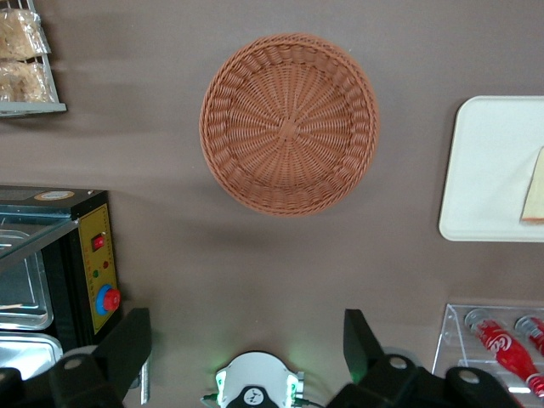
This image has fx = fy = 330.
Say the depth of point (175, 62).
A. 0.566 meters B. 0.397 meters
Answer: A. 0.566 meters
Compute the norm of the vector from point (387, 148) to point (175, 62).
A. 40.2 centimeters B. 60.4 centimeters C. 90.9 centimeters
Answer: A. 40.2 centimeters
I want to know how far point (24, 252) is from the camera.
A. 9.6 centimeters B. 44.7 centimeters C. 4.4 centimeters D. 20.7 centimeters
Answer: B. 44.7 centimeters
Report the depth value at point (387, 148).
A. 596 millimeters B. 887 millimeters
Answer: A. 596 millimeters
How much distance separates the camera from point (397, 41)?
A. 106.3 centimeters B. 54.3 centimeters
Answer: B. 54.3 centimeters
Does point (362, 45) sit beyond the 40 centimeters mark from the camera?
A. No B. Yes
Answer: B. Yes
